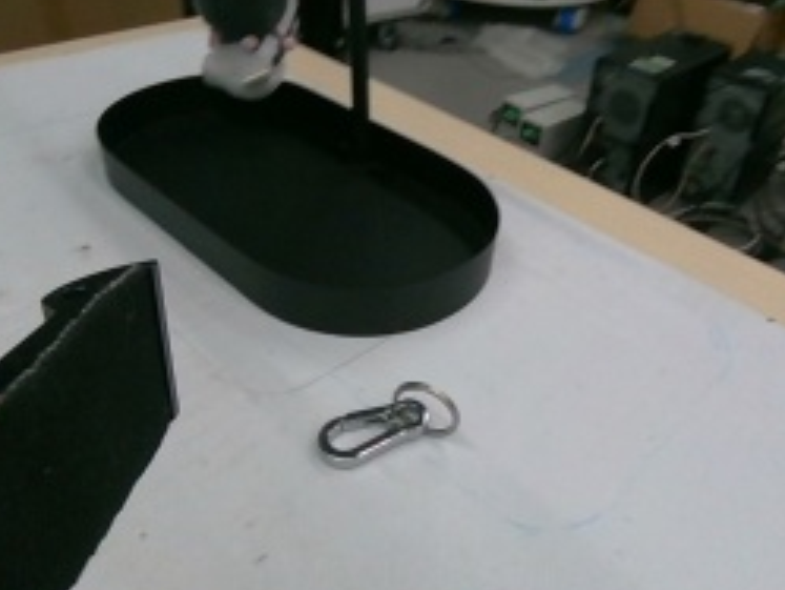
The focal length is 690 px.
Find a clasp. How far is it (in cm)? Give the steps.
Location: (386, 427)
Endpoints: (318, 444), (450, 400)
Size in the image = √((450 - 318)² + (444 - 400)²) = 139 px
Actual size ≈ 6.3 cm
Distance = focal length × actual size / size in the image = 690 × 6.3 / 139 = 31.3 cm
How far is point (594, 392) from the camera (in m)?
0.321
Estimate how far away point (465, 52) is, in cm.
259.9
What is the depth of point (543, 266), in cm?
40.2
